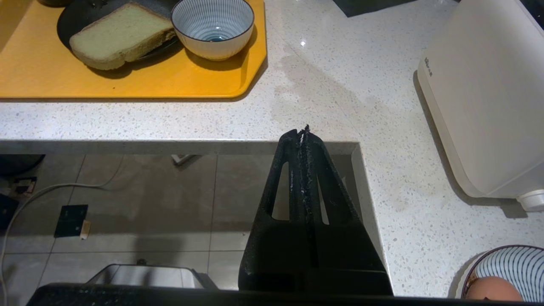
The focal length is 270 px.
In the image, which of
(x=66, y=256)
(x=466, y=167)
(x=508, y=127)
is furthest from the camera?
(x=66, y=256)

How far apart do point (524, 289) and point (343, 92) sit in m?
0.311

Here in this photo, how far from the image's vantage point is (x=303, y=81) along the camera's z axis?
0.423m

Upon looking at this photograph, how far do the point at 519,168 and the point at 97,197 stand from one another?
134.2 centimetres

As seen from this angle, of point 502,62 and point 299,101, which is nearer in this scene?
point 502,62

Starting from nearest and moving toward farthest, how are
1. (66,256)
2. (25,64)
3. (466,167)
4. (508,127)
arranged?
(508,127), (466,167), (25,64), (66,256)

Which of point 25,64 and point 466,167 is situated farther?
point 25,64

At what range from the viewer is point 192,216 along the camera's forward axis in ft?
3.771

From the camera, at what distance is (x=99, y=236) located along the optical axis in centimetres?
107.8

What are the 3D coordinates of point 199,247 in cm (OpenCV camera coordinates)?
(-29.8, 38.1, 108.7)

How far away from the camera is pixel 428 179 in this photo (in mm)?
356

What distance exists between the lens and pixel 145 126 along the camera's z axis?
0.365 m

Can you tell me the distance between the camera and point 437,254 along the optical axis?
309 mm

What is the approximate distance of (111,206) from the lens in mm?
1142

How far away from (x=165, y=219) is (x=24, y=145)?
0.842 metres

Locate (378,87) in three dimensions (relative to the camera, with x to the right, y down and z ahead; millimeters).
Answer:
(162, -101, 428)

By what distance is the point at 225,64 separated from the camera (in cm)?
42.6

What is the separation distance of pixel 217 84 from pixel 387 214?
292 millimetres

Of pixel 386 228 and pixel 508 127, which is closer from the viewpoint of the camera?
pixel 508 127

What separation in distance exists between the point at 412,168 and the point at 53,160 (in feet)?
4.791

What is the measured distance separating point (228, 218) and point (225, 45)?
35.41 inches

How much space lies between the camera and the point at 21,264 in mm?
1009

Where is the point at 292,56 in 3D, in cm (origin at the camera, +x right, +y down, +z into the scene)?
(3.0, -15.6, 44.8)
